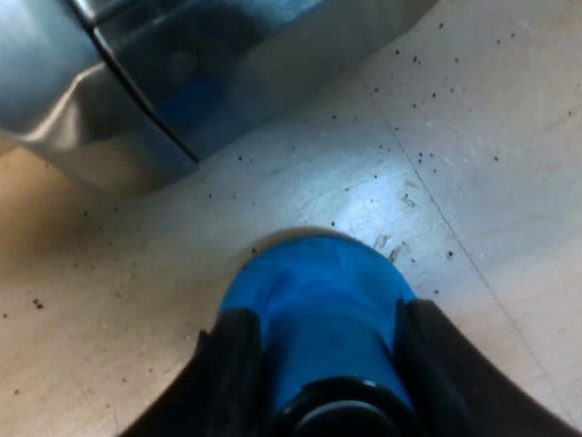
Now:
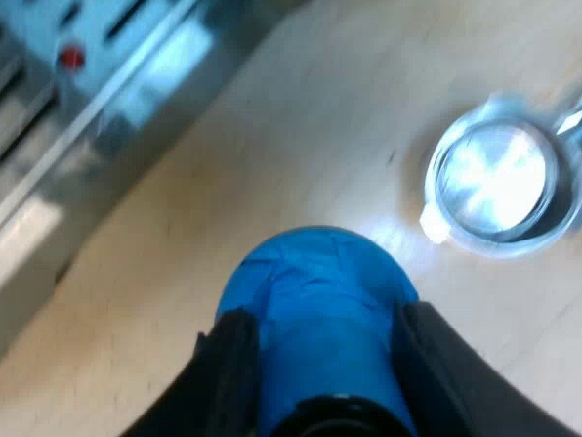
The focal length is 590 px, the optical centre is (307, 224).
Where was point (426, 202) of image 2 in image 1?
out of view
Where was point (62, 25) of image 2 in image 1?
out of view
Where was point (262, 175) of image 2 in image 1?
out of view
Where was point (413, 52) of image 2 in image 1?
out of view
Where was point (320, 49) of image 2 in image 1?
out of view
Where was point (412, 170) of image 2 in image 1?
out of view
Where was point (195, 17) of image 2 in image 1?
out of view
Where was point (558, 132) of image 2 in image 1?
out of view
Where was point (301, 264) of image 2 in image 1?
moved
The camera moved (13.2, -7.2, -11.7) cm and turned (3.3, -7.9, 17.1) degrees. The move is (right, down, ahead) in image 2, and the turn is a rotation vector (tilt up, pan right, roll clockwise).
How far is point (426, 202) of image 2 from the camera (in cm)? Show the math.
Match in image 1: out of view, so can't triangulate
Depth ≈ 26.5 cm
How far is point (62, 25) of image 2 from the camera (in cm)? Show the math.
Match in image 1: out of view, so can't triangulate
Depth ≈ 20.8 cm
